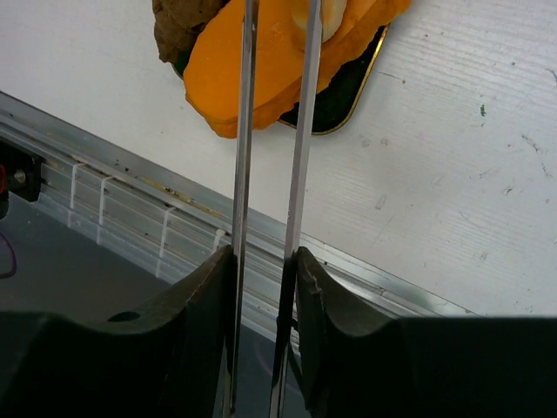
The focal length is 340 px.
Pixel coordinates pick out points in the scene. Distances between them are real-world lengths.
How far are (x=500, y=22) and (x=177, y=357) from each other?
11.46 inches

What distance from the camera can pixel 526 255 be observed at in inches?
10.41

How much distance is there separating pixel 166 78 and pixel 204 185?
0.115 m

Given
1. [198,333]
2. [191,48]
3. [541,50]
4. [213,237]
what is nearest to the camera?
[198,333]

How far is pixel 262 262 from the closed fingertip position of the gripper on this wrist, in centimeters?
21.7

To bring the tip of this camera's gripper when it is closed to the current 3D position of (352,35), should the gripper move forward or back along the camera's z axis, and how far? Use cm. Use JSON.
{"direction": "forward", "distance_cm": 7.1}

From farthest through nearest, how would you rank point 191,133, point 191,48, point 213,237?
point 213,237 > point 191,133 > point 191,48

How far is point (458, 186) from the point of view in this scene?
27.1 centimetres

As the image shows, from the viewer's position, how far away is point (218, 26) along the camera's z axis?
24.3 centimetres

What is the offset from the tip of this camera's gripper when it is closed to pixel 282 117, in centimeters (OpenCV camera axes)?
(0.9, -9.7, 13.7)

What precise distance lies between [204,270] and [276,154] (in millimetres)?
227

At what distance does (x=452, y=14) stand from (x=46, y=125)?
0.471 metres

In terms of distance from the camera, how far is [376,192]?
0.297 metres

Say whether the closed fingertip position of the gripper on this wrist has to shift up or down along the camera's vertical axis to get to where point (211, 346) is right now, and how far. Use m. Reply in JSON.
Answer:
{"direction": "down", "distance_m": 0.020}

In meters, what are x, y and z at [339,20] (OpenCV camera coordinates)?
(0.038, -0.120, 0.209)

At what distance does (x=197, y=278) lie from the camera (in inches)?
4.01

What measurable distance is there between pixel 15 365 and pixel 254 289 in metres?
0.353

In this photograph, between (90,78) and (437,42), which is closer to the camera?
(437,42)

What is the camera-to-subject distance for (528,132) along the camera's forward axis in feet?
0.800

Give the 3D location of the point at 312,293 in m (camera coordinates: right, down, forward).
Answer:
(0.009, 0.021, 0.090)

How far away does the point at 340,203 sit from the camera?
0.311 m

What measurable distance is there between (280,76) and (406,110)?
10.6 cm

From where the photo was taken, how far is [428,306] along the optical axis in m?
0.306

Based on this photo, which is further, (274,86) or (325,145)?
(325,145)

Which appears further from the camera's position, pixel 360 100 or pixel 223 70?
pixel 360 100

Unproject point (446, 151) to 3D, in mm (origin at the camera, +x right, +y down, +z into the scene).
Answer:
(133, -49, 267)

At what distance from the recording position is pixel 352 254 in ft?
1.051
